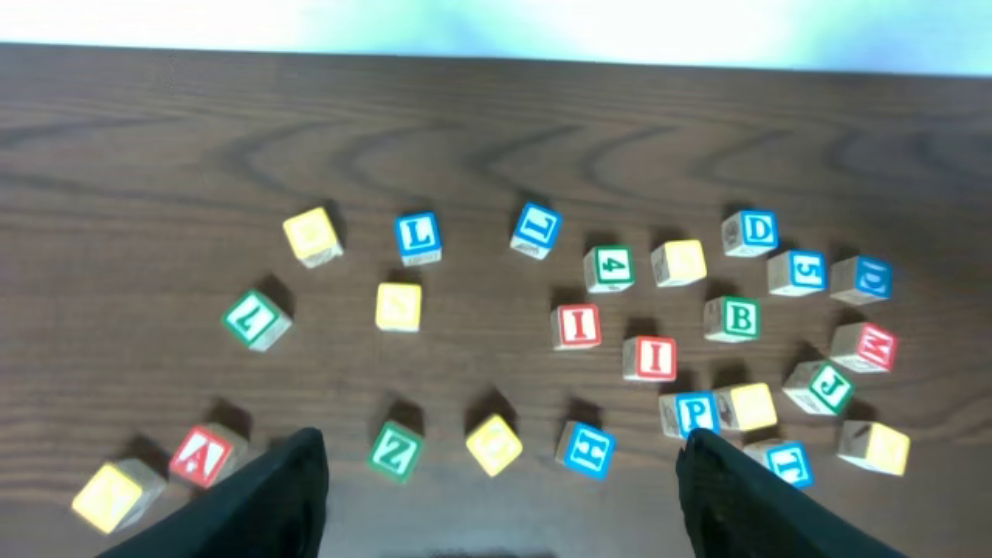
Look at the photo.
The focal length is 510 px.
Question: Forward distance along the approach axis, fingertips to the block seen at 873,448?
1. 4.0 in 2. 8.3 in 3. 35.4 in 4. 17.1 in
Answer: 2

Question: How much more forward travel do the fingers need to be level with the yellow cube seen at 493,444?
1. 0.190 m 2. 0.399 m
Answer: 1

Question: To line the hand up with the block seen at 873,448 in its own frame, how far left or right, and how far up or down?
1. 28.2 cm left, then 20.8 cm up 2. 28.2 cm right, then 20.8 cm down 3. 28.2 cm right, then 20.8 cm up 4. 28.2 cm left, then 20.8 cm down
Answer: 2

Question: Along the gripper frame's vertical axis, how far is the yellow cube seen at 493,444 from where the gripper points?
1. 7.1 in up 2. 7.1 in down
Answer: 2

